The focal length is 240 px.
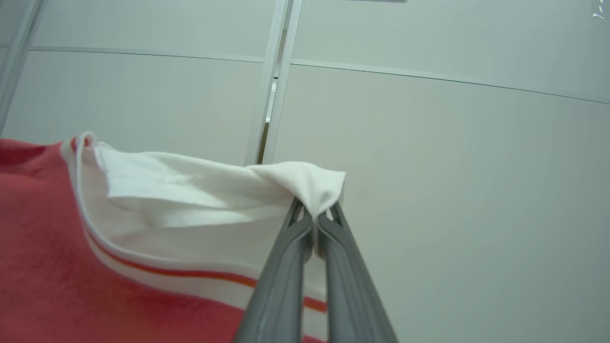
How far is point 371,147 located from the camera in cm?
69.7

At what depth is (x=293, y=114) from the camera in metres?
0.732

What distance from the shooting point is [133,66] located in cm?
80.6

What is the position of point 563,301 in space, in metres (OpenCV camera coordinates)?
(0.671, 0.339, 0.580)

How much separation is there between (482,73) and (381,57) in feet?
1.002

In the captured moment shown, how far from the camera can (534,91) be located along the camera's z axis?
2.229 ft

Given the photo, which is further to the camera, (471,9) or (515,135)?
(471,9)

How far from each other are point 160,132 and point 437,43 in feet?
2.993

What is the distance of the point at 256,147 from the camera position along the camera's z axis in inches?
28.80

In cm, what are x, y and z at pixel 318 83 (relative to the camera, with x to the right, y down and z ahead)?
(4.3, -27.3, 74.0)

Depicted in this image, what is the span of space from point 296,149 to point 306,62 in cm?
28.3

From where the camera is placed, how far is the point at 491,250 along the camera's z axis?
2.032ft

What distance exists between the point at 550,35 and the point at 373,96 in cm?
56.2

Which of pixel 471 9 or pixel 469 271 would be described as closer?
pixel 469 271

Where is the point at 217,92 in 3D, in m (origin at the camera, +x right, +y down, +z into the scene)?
(-0.281, -0.255, 0.766)

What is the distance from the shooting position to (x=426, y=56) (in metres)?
0.723

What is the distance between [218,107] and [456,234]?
788 millimetres

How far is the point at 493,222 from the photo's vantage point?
633mm

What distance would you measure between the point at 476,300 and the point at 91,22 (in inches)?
60.13

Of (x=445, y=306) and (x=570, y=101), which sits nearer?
(x=445, y=306)

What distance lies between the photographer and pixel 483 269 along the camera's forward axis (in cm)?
61.4
